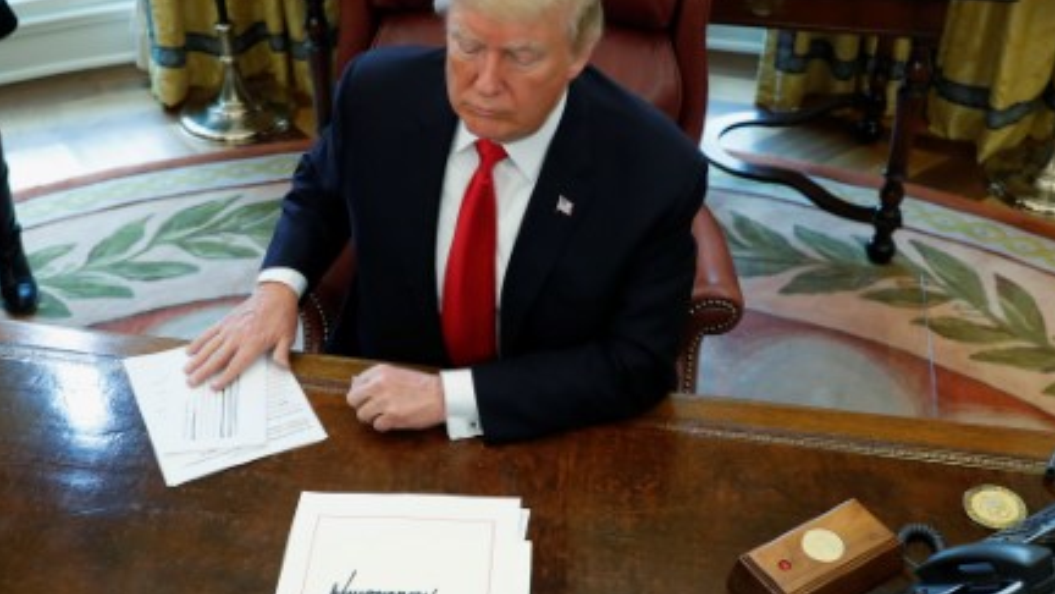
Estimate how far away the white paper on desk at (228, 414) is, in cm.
151.0
